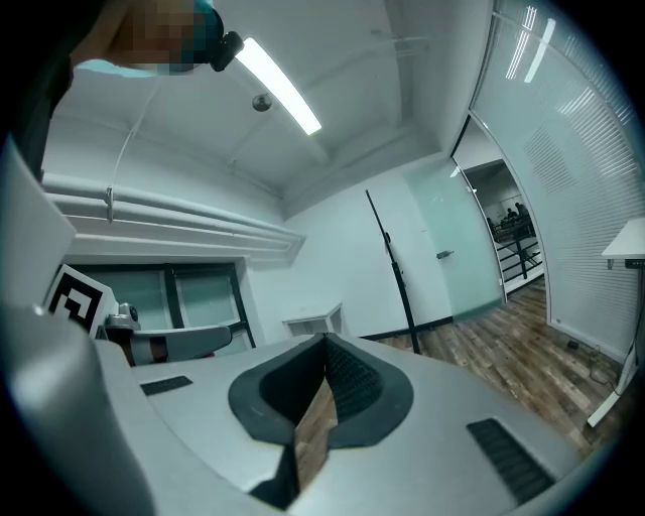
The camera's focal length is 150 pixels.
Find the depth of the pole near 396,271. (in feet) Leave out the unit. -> 3.2
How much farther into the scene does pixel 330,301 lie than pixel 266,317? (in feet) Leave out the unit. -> 1.9
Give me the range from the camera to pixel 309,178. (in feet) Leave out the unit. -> 9.4
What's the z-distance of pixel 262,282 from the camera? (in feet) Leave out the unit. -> 7.3
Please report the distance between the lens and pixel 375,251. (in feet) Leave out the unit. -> 7.4
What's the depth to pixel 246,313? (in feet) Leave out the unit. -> 6.5
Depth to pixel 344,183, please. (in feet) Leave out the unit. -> 8.5
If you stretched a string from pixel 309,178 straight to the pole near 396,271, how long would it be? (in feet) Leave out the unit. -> 8.7
